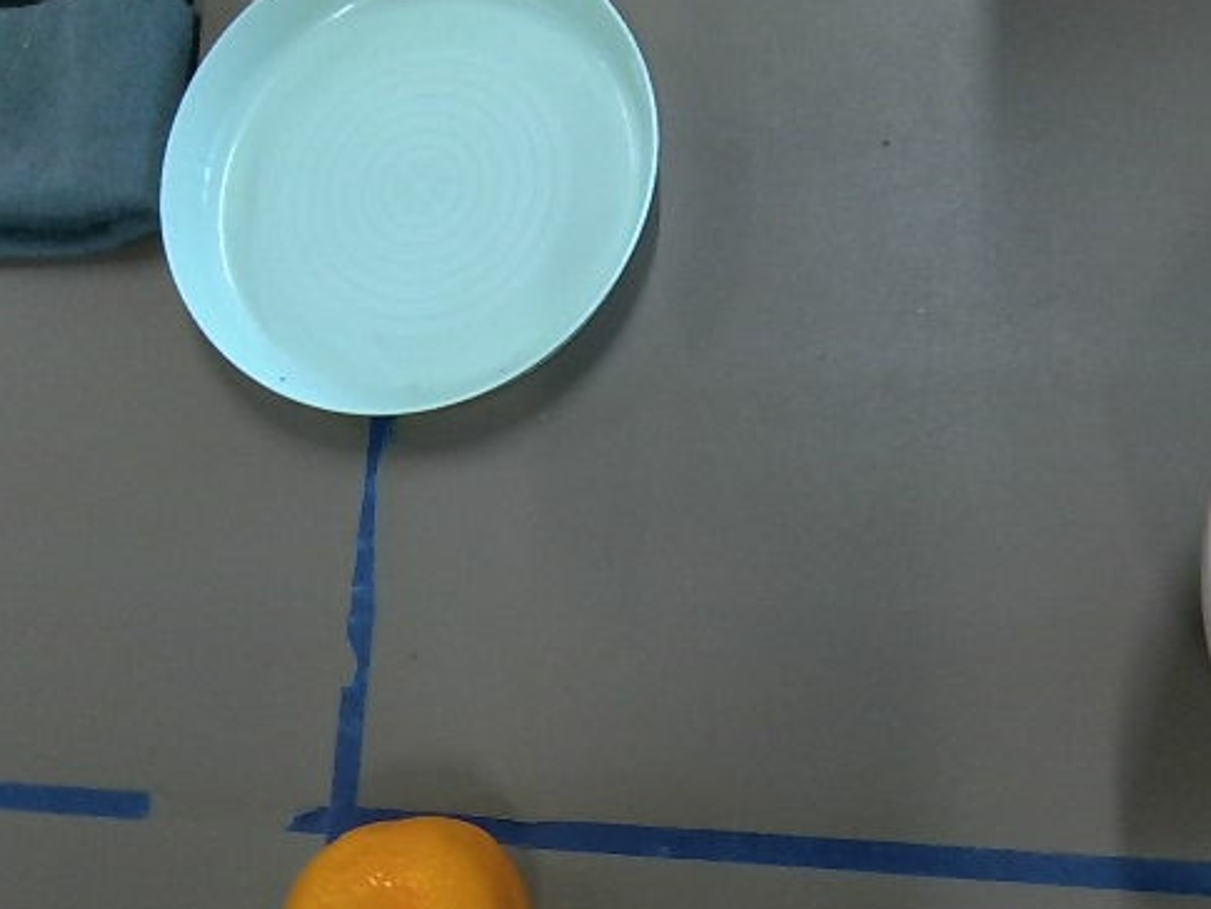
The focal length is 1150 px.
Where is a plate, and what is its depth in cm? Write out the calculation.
Position in the image: (410, 173)
Opposite edges: (161, 201), (650, 201)
Size in pixels = 650 − 161 = 489 px
True size ≈ 18.3 cm
Distance from the camera = focal length × true size ÷ size in pixels = 1150 × 18.3 ÷ 489 = 43.0 cm
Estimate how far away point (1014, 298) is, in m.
0.385
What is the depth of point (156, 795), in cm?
40.5
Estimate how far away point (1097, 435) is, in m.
0.374
